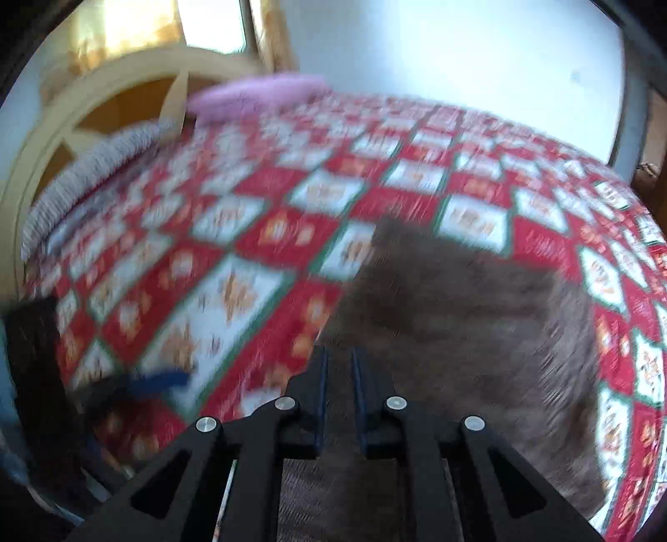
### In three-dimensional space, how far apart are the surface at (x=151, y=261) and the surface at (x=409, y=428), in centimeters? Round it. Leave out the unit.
34

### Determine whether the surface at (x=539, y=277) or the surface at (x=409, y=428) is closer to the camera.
surface at (x=409, y=428)

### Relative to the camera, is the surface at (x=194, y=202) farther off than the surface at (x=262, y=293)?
Yep

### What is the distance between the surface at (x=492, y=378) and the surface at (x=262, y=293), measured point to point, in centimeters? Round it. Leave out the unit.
19

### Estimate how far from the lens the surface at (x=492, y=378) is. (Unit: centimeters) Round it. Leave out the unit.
14

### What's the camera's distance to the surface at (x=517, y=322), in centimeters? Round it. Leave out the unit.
16

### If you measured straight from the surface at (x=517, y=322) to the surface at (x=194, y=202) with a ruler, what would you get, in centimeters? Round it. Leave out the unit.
44

